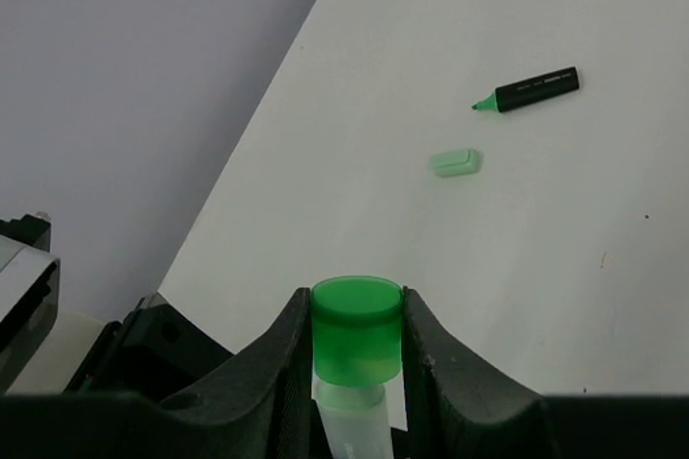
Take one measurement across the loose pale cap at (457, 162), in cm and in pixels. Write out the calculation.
True size ≈ 4.9 cm
Endpoints: (429, 167), (480, 159)
Size in pixels = √((480 - 429)² + (167 - 159)²) = 52 px
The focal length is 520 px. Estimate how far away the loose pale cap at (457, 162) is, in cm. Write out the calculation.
Depth = focal length · true size / size in pixels = 520 · 4.9 / 52 = 49.0 cm
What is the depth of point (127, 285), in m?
0.724
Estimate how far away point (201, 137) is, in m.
0.753
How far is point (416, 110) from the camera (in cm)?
56.4
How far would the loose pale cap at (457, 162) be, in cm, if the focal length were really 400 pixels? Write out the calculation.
Depth = focal length · true size / size in pixels = 400 · 4.9 / 52 = 37.7 cm
